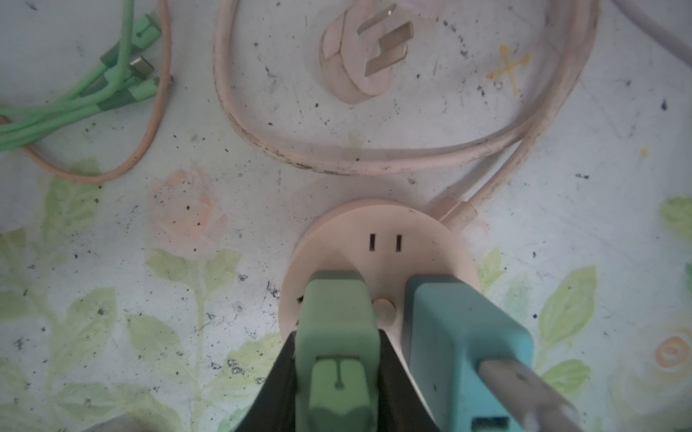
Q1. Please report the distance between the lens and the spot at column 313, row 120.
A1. 0.135 metres

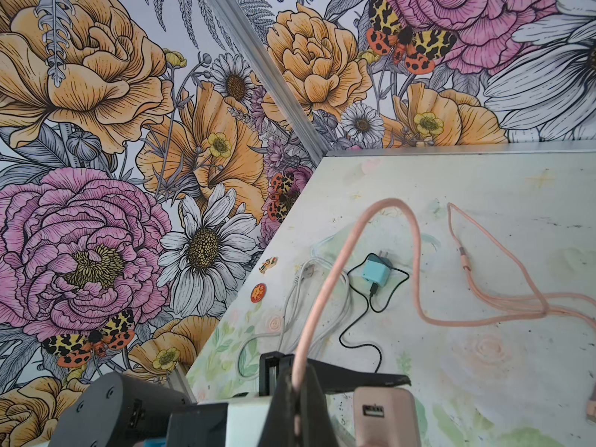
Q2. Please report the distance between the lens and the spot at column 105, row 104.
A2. 0.497 metres

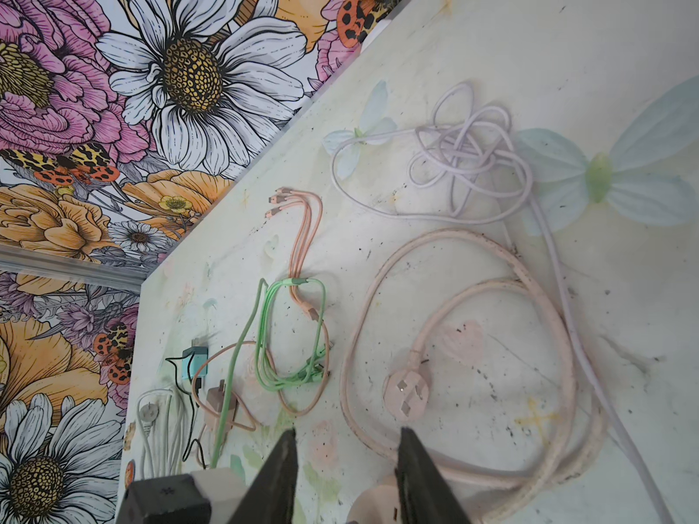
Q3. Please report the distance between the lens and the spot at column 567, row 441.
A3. 0.170 metres

